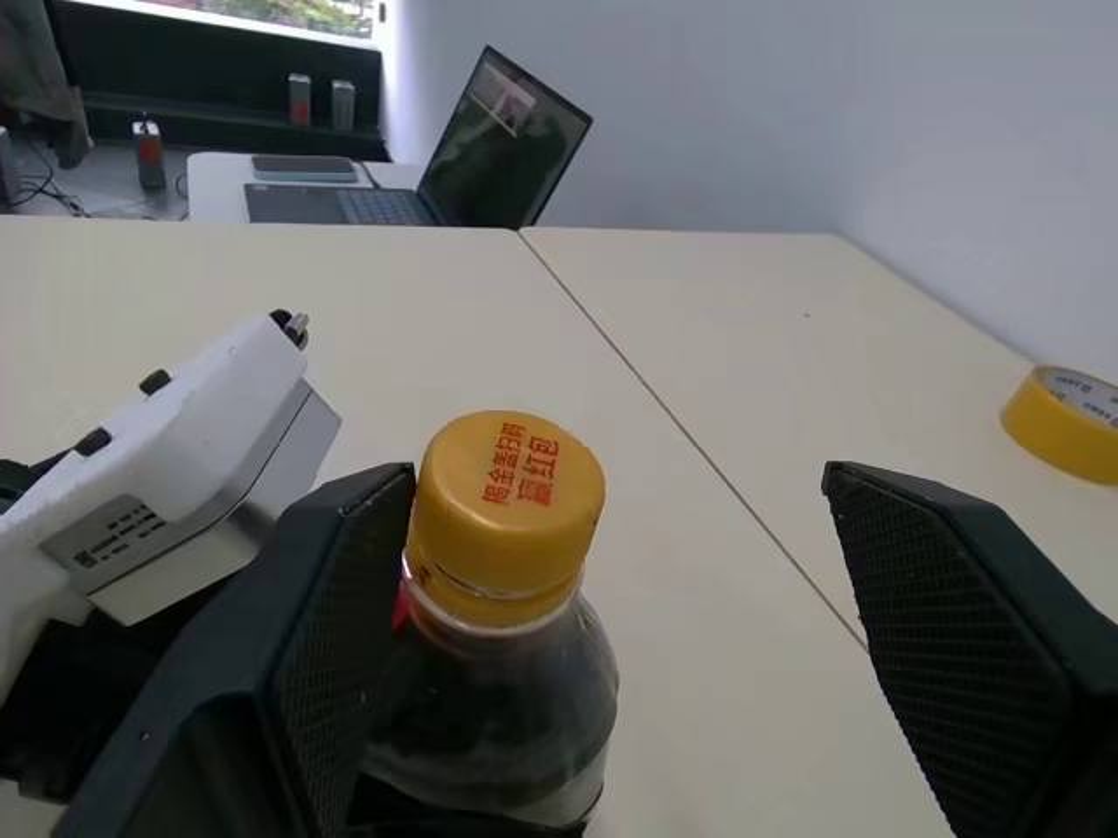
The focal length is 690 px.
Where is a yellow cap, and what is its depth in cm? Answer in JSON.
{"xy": [510, 493], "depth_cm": 9.8}
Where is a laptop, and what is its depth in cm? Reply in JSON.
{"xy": [510, 140], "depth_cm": 88.2}
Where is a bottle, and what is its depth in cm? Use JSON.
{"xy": [495, 699], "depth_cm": 11.2}
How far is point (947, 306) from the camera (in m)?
0.643
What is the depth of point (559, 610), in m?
0.110
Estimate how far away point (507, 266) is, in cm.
52.9
